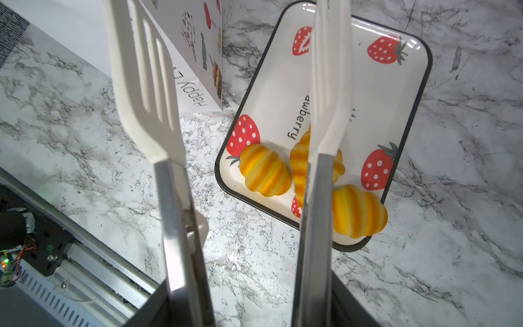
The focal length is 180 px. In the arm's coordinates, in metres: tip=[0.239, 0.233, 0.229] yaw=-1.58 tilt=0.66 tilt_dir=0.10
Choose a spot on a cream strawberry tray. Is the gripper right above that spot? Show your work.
Cream strawberry tray: at (393, 57)
Spot straight below the gripper: (263, 214)
Offset right in the picture ≈ 0.233 m
Offset up in the picture ≈ 0.251 m
Picture right, in the arm's axes = (cos(yaw), sin(yaw)) = (cos(-1.58), sin(-1.58)) = (-0.009, -1.000)
Picture up, in the arm's axes = (-sin(yaw), cos(yaw)) = (1.000, -0.009)
Move = offset right · picture right + offset up · picture up = 0.233 · (-0.009, -1.000) + 0.251 · (1.000, -0.009) = (0.249, -0.235) m
Goal = tip + move = (0.239, 0.233) + (0.249, -0.235) = (0.488, -0.002) m
Length of the move = √(0.249² + (-0.235)²) = 0.342 m
Lined up (within 0.02 m)? 0.342 ≥ 0.02, so no
